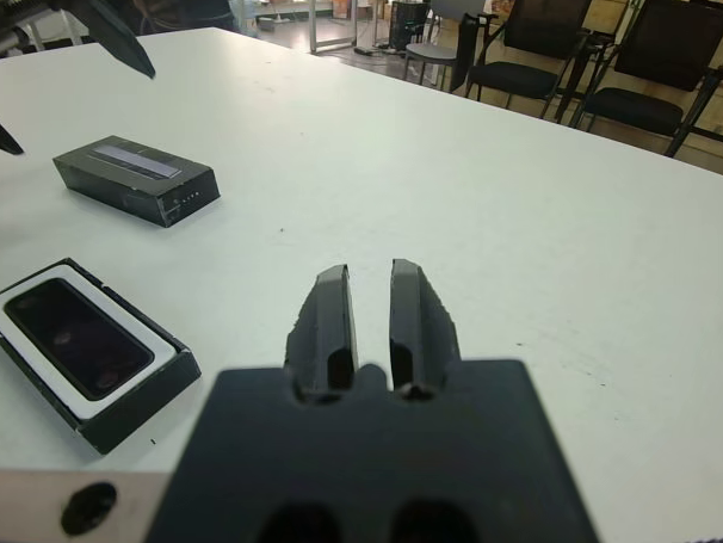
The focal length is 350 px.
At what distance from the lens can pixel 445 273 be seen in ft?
0.838

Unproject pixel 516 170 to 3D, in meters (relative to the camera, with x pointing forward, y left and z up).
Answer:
(0.404, -0.178, 0.117)

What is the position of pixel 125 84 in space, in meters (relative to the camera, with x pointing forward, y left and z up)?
(0.535, 0.341, 0.271)

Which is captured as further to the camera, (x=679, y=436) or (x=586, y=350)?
(x=586, y=350)

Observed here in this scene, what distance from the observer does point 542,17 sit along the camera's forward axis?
2.114m

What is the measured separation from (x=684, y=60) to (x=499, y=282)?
248.4 centimetres

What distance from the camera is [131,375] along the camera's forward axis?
156mm

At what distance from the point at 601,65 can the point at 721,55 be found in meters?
0.580

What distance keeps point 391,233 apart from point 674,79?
2.477m

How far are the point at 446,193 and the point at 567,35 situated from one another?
2.438m

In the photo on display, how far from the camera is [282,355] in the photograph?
0.627ft

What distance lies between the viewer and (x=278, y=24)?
4.007 meters

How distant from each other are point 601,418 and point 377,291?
144 millimetres

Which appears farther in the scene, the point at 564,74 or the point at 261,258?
the point at 564,74

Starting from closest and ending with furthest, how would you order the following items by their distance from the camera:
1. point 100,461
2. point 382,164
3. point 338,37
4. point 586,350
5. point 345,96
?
1. point 100,461
2. point 586,350
3. point 382,164
4. point 345,96
5. point 338,37

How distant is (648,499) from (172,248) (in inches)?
12.01

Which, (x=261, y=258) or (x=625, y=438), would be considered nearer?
(x=625, y=438)

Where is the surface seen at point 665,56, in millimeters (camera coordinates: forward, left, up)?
(1832, -1638, 1163)

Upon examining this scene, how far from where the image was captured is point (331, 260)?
0.257m

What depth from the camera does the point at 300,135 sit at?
0.438 meters

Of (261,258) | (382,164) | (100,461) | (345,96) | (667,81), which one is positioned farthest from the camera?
(667,81)

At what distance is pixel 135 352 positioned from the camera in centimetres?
16.5

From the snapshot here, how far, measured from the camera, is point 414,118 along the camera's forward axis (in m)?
0.513
